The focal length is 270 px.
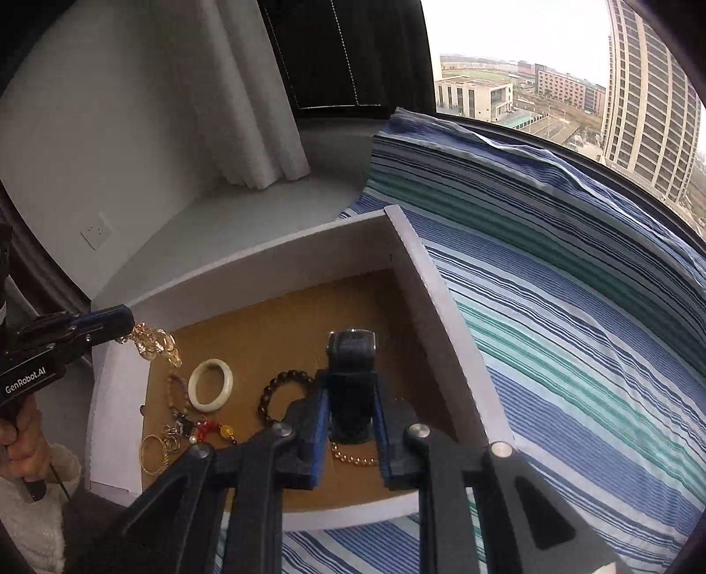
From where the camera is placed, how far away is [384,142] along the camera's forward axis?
460mm

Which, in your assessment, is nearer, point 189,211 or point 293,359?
point 293,359

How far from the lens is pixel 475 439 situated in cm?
18.1

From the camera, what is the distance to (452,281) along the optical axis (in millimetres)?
368

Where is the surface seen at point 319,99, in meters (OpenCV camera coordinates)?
(-0.094, -0.619, 0.647)

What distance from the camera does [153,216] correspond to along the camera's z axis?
700 millimetres

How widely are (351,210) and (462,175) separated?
220 mm

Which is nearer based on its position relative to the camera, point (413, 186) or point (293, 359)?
point (293, 359)

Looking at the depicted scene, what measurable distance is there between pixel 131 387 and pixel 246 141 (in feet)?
2.040

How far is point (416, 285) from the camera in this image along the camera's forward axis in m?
0.277

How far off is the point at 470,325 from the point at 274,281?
27.2 centimetres

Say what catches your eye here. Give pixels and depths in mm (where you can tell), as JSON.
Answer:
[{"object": "gold chain", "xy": [152, 342]}, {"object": "dark bead bracelet", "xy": [276, 393]}, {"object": "black watch", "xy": [351, 353], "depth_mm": 112}, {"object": "striped bedspread", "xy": [573, 309], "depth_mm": 295}, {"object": "pale bangle", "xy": [211, 384]}, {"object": "white box", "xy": [423, 265], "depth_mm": 261}]

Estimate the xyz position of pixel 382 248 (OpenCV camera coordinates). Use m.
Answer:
(0.044, -0.075, 0.364)

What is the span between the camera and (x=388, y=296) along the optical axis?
0.349m

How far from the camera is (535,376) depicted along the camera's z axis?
0.263 meters

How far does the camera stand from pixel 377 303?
0.345m

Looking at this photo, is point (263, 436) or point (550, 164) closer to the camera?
point (263, 436)

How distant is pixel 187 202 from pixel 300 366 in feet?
2.684
